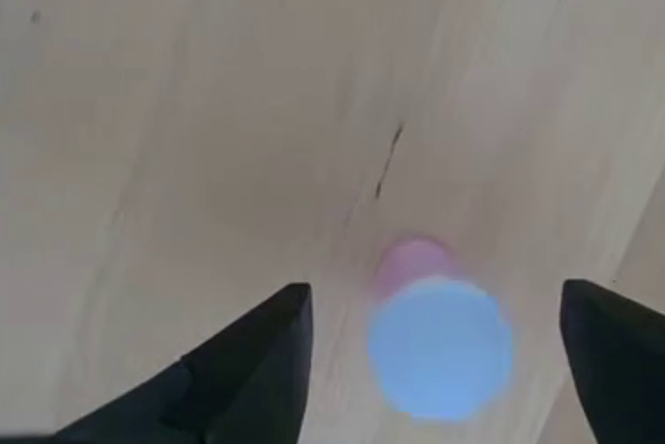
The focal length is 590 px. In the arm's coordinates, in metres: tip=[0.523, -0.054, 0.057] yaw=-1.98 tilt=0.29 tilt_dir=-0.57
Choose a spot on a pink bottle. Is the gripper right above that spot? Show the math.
Pink bottle: at (434, 331)
Where the gripper would land: (437, 316)
Error right in the picture ≈ -0.001 m
Error up in the picture ≈ -0.002 m
Picture right, in the arm's axes = (cos(yaw), sin(yaw)) = (cos(-1.98), sin(-1.98)) = (-0.398, -0.917)
Picture up, in the arm's axes = (-sin(yaw), cos(yaw)) = (0.917, -0.398)
Move = error right × picture right + error up × picture up = -0.001 × (-0.398, -0.917) + (-0.002) × (0.917, -0.398) = (-0.001, 0.002) m
Target = tip + move = (0.523, -0.054) + (-0.001, 0.002) = (0.522, -0.052) m
Length of the move = √((-0.001)² + 0.002²) = 0.002 m
Lined up (within 0.02 m)? 0.002 < 0.02, so yes
